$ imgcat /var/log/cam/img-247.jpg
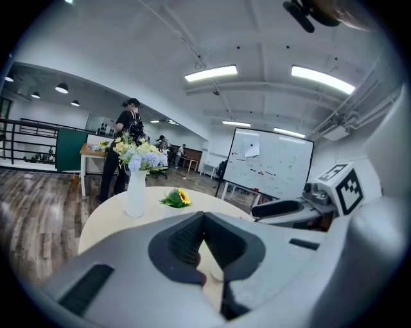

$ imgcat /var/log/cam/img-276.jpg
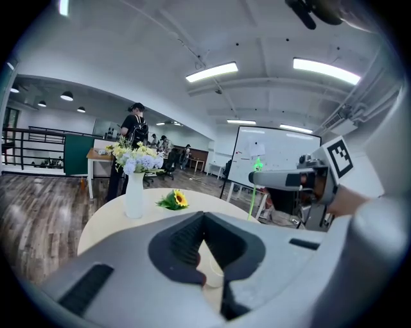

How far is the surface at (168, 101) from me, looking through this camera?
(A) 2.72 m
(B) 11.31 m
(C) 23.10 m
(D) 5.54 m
(A) 2.72 m
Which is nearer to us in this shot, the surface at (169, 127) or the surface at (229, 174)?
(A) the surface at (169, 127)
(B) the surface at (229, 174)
(B) the surface at (229, 174)
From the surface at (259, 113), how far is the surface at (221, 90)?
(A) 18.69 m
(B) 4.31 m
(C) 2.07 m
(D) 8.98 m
(C) 2.07 m
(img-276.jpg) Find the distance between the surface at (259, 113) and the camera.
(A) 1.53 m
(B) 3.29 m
(B) 3.29 m
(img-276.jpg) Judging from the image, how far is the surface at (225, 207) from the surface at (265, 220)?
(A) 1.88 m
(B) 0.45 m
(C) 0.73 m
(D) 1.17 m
(A) 1.88 m
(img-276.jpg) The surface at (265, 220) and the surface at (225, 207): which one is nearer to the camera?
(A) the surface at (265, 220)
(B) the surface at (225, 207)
(B) the surface at (225, 207)
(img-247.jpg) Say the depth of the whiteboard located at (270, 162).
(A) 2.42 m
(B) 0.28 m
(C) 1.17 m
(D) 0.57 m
(C) 1.17 m
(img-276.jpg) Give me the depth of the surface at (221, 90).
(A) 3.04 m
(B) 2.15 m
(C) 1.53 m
(B) 2.15 m
